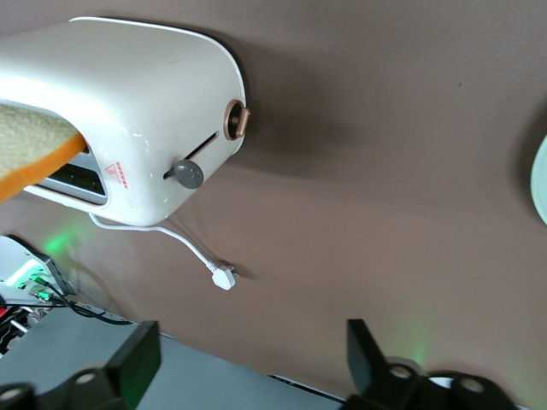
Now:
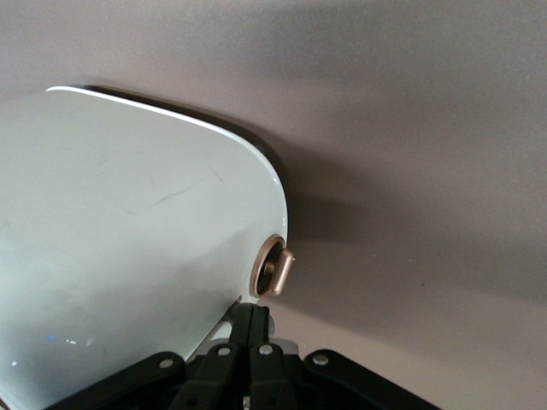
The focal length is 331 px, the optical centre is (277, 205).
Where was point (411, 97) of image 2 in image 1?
[307, 0]
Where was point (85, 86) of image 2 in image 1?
[98, 16]
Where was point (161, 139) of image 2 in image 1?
[161, 40]
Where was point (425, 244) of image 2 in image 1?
[330, 98]
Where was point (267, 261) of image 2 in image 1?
[233, 116]
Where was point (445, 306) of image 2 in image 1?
[349, 140]
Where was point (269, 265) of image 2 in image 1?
[234, 119]
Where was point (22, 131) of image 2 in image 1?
[73, 40]
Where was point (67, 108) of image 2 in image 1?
[93, 28]
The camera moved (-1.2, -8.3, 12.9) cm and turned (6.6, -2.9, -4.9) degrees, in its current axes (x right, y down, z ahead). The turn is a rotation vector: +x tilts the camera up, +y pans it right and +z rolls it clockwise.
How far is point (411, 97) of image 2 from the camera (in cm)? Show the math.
In image 1: (307, 0)
Lens distortion: small
Corrected for the turn = (307, 0) rotated by (-6.6, 2.9, 4.9) degrees = (337, 52)
Disparity in x = 337 − 411 = -74 px
Pixels from centre = 337 − 277 = 60 px
Depth = (focal length × move right − pixels from centre × move ahead) ÷ disparity = (331 × (-1.2) − 60 × 12.9) ÷ (-74) = (-397.2 − 774) ÷ (-74) = -1171.2 ÷ (-74) = 15.8 cm
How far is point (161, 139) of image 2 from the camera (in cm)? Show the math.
In image 1: (161, 40)
Lens distortion: small
Corrected for the turn = (161, 40) rotated by (-6.6, 2.9, 4.9) degrees = (197, 79)
Disparity in y = 79 − 139 = -60 px
Pixels from centre = 79 − 205 = -126 px
Depth = (focal length × move down − pixels from centre × move ahead) ÷ disparity = (331 × (-8.3) − (-126) × 12.9) ÷ (-60) = (-2747.3 − (-1625.4)) ÷ (-60) = -1121.9 ÷ (-60) = 18.7 cm
